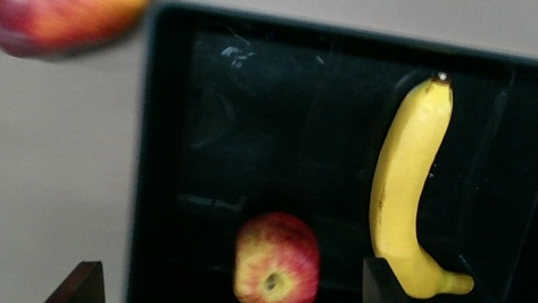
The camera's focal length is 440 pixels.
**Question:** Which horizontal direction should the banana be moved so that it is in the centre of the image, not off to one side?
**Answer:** Left.

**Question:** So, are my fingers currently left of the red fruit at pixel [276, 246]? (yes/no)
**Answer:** Yes.

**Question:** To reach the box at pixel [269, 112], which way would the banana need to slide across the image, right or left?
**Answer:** Left.

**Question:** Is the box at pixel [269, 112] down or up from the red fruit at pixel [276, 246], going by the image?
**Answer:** Up.

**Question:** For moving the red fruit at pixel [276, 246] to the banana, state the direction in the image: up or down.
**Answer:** Up.

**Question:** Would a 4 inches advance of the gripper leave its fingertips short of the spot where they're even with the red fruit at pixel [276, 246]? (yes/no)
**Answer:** Yes.

